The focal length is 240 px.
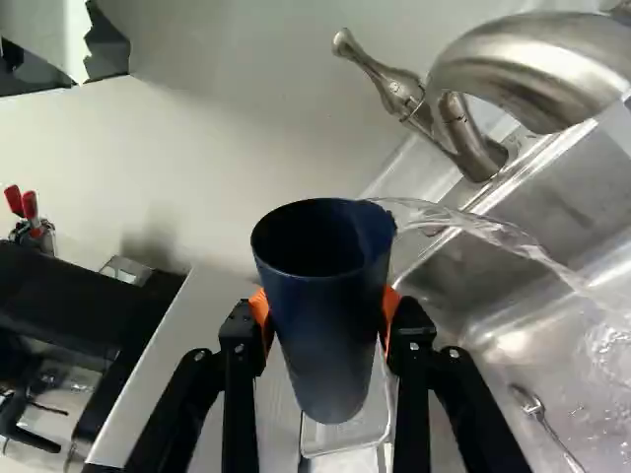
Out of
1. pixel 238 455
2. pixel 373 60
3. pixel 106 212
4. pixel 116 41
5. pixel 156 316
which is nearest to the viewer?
pixel 238 455

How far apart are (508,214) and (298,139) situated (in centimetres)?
34.7

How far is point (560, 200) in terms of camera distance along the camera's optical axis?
0.299 meters

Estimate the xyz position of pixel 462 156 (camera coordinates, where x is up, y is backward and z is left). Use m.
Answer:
(0.115, -0.300, -0.178)

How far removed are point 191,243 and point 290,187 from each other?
30.2cm

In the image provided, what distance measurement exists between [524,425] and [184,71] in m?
0.743

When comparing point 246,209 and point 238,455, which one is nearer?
point 238,455

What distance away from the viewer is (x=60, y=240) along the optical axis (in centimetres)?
58.2

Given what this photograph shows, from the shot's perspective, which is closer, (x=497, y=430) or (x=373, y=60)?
(x=497, y=430)

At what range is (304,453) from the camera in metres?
0.395

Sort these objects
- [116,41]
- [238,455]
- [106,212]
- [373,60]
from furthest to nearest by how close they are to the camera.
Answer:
[106,212] > [116,41] > [373,60] > [238,455]

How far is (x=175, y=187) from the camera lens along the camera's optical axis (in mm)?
487

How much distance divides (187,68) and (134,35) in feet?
0.261

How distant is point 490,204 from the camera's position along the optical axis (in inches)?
12.61

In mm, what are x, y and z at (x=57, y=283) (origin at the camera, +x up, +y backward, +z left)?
(-65, -397, 461)

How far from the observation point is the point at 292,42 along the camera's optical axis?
333mm

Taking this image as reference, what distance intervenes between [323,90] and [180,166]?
12.01 inches

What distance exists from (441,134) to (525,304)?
32.9cm

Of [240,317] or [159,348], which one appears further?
[159,348]

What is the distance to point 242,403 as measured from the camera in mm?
97

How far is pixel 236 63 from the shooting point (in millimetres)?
351

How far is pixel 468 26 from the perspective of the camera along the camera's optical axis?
0.316 metres

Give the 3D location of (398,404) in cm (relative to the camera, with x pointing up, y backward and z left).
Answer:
(-6.5, -9.6, -3.1)
